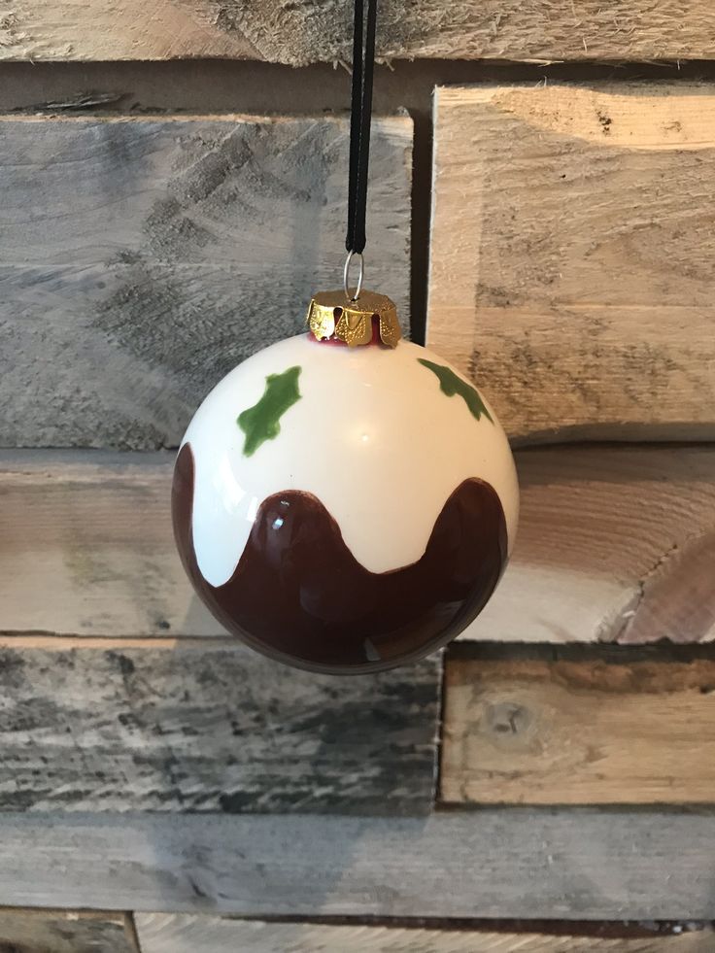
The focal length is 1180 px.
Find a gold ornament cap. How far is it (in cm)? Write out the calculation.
Pixel: (354, 318)
Endpoints: (308, 313), (398, 323)
Size in the image = sqrt((398 - 308)^2 + (323 - 313)^2) = 91 px
Physical size ≈ 2.2 cm
Distance = focal length * physical size / size in the image = 1180 * 2.2 / 91 = 28.5 cm
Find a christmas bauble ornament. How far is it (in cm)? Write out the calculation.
Pixel: (345, 495)
Endpoints: (339, 670), (362, 294)
Size in the image = sqrt((362 - 339)^2 + (670 - 294)^2) = 377 px
Physical size ≈ 8.7 cm
Distance = focal length * physical size / size in the image = 1180 * 8.7 / 377 = 27.2 cm
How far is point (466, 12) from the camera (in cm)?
30.0
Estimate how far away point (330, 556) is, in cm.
26.5
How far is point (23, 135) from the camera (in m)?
0.31
